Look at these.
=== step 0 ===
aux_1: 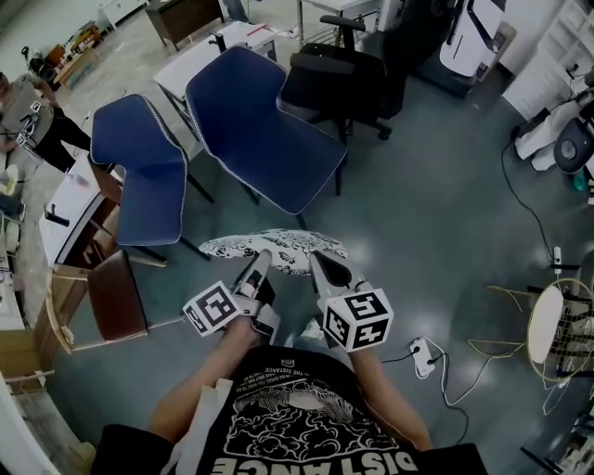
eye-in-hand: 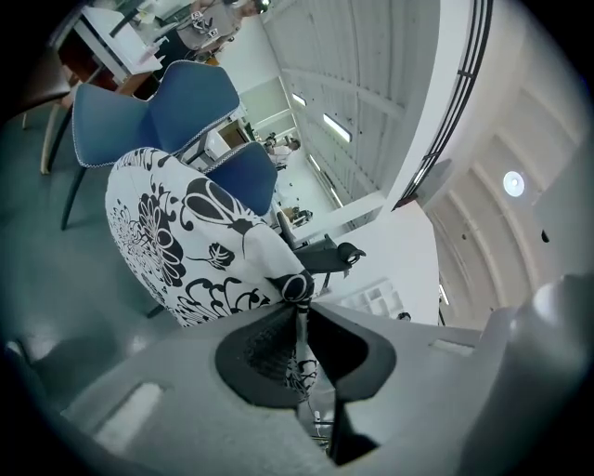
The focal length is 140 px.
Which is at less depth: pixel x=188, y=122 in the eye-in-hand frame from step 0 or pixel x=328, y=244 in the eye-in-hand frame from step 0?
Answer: Pixel x=188, y=122 in the eye-in-hand frame from step 0
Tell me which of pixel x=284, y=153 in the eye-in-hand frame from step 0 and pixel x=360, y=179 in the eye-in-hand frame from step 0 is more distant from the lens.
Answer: Pixel x=360, y=179 in the eye-in-hand frame from step 0
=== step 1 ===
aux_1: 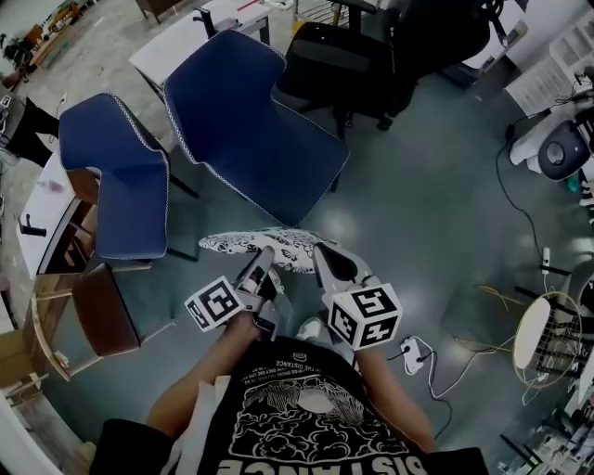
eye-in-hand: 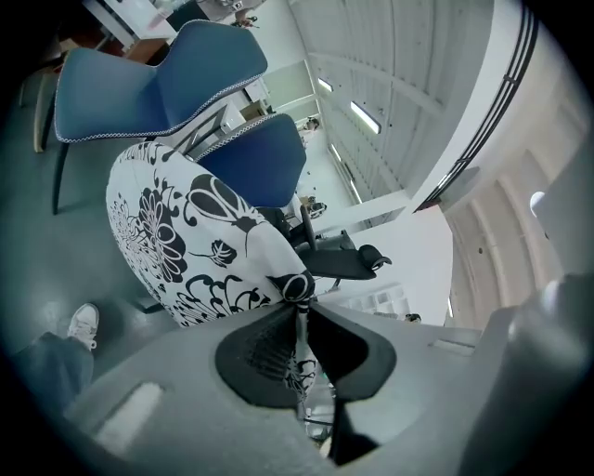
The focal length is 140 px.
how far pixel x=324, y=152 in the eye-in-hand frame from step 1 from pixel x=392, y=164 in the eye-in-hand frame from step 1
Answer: About 377 cm
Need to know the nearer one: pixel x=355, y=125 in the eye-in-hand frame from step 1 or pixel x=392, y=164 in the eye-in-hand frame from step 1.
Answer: Pixel x=392, y=164 in the eye-in-hand frame from step 1
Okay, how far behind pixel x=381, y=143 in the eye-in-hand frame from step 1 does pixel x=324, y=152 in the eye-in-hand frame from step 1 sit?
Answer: About 303 cm
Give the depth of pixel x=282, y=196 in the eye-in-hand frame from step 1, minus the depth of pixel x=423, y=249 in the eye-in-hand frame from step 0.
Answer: -200 cm
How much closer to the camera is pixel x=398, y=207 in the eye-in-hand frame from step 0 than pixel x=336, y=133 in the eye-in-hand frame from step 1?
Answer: 173 cm
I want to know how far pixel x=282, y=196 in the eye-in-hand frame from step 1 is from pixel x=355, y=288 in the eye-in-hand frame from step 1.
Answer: About 260 cm
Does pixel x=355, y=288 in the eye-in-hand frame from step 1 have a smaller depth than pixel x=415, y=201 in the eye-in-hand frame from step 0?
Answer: Yes
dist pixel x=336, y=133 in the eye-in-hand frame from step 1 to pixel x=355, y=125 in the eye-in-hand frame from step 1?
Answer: About 174 cm
